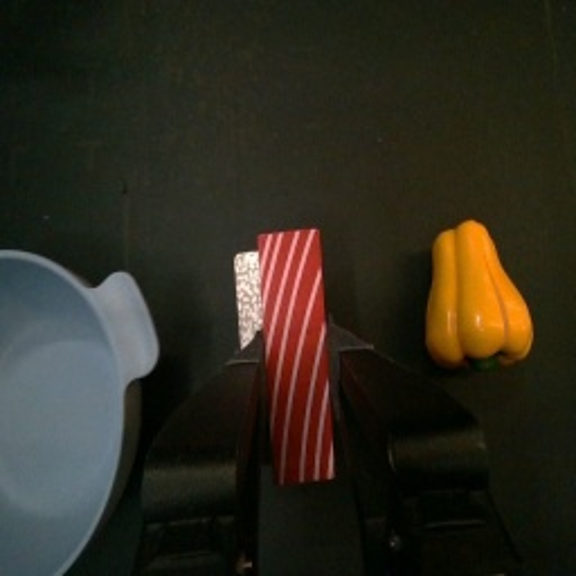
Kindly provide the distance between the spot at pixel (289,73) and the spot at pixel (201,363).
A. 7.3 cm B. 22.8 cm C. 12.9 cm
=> C
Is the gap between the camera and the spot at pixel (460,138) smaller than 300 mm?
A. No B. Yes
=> B
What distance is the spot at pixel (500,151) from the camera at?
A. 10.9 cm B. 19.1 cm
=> B
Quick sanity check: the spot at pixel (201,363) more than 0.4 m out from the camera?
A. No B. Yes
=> A
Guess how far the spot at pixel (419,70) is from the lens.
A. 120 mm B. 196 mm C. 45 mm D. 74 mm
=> B
